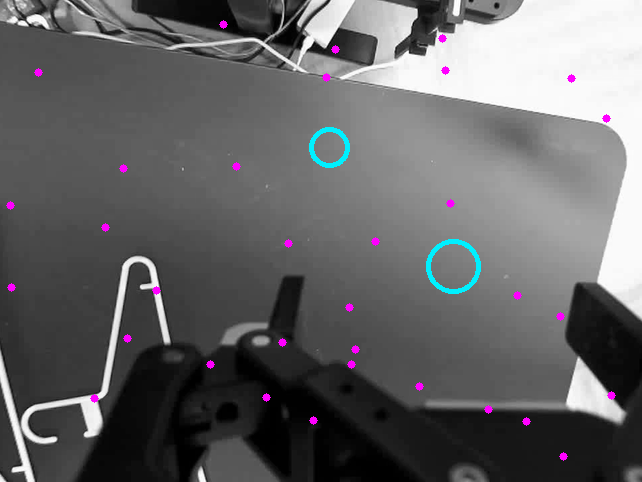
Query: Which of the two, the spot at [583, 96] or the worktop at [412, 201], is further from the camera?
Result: the spot at [583, 96]
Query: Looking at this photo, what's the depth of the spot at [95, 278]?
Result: 23.9 inches
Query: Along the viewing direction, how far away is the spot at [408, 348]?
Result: 25.9 inches
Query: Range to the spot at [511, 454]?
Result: 3.3 inches
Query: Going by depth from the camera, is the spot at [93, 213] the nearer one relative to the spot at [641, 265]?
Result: yes
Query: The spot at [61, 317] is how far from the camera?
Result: 24.2 inches
